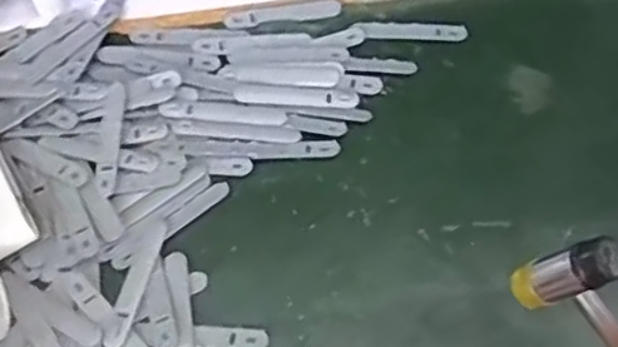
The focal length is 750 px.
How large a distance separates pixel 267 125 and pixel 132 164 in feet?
0.337

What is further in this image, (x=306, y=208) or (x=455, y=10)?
(x=455, y=10)

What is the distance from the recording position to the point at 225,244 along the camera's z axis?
1.741 ft

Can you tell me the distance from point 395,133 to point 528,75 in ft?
0.403

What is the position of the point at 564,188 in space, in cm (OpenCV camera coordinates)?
(18.8, 1.1, 53.3)

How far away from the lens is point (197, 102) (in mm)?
585

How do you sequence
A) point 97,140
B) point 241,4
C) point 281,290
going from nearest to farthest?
point 281,290 < point 97,140 < point 241,4

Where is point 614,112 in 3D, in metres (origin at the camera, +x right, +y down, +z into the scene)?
(0.242, -0.049, 0.573)

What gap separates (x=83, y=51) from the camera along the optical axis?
0.609 m

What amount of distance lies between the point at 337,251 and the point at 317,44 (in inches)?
7.26

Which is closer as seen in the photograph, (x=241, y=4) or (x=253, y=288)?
(x=253, y=288)

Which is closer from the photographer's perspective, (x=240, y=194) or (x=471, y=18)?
(x=240, y=194)

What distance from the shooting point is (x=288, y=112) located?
1.901 ft

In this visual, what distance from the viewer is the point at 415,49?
0.611m

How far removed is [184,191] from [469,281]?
0.698ft

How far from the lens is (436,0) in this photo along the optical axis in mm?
633

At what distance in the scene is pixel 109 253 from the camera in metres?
0.523

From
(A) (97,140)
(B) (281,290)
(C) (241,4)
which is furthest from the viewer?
(C) (241,4)

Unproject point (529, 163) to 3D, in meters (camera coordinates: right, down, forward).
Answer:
(0.165, -0.008, 0.545)

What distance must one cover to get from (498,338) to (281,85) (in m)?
0.258

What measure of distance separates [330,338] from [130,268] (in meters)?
0.145

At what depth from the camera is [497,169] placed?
1.784 ft

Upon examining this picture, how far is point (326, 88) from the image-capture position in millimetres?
591
